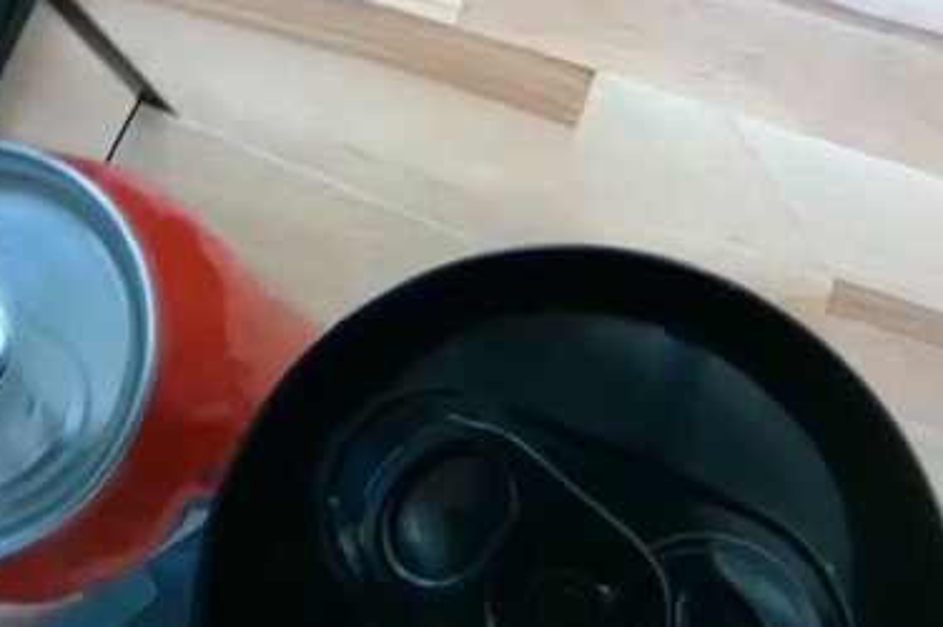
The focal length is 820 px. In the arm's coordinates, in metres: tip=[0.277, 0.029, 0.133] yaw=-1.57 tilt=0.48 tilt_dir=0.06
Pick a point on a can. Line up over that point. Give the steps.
Can: at (16, 347)
Spot straight below the gripper: (546, 499)
Offset right in the picture: about -0.066 m
Offset up in the picture: about 0.019 m
Picture right, in the arm's axes = (cos(yaw), sin(yaw)) = (cos(-1.57), sin(-1.57)) = (0.001, -1.000)
Picture up, in the arm's axes = (-sin(yaw), cos(yaw)) = (1.000, 0.001)
Move = offset right * picture right + offset up * picture up = -0.066 * (0.001, -1.000) + 0.019 * (1.000, 0.001) = (0.019, 0.066) m
Goal = tip + move = (0.277, 0.029) + (0.019, 0.066) = (0.296, 0.095) m
Length of the move = sqrt(0.019^2 + 0.066^2) = 0.069 m
Lined up before moving (within 0.02 m)? 0.069 >= 0.02, so no
